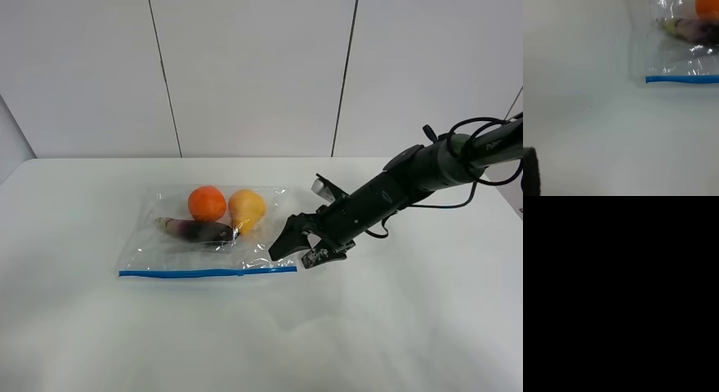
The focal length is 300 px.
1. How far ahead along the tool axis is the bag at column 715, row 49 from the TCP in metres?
0.383m
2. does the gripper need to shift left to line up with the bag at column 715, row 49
Nope
